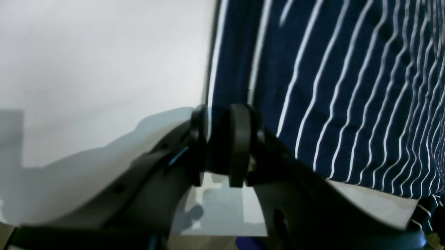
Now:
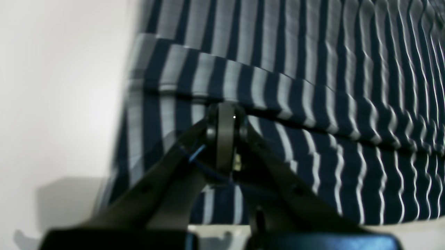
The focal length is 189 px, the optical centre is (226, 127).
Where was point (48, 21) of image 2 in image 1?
out of view
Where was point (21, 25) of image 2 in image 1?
out of view
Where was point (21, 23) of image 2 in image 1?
out of view
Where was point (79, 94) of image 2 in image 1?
out of view
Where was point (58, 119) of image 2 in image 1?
out of view
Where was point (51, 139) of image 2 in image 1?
out of view
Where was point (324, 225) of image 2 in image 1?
on the gripper
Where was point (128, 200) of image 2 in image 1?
on the gripper
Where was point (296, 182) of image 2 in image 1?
on the gripper
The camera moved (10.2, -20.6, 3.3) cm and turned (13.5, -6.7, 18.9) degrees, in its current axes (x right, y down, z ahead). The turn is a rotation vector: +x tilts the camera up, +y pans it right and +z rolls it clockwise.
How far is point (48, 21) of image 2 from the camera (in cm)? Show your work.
Same point in image 1: out of view, so can't triangulate
Estimated depth ≈ 15.9 cm
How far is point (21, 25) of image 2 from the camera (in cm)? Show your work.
Same point in image 1: out of view, so can't triangulate
Estimated depth ≈ 15.2 cm
